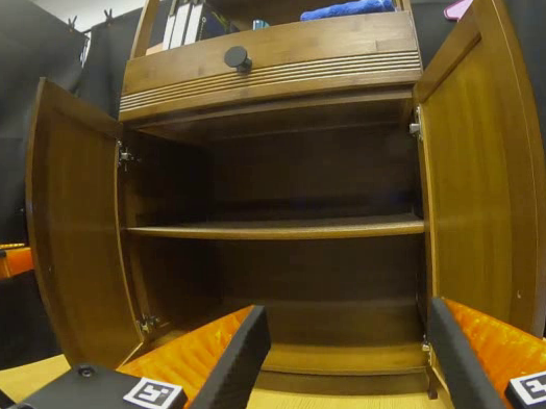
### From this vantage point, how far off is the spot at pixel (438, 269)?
42.4 centimeters

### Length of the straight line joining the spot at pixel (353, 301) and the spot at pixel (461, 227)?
60.0 centimeters

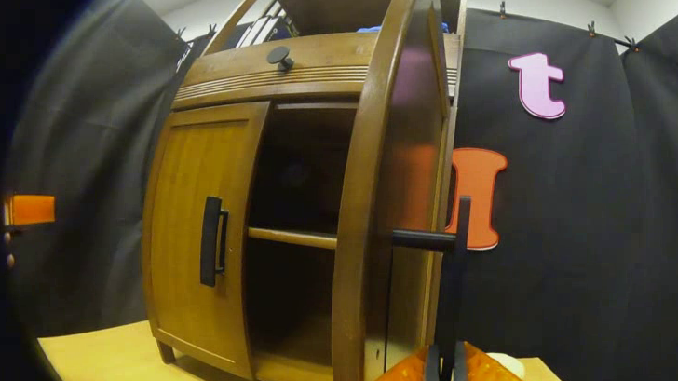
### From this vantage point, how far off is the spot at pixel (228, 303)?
44.9 centimeters

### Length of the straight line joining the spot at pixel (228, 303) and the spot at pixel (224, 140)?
30.3 centimeters

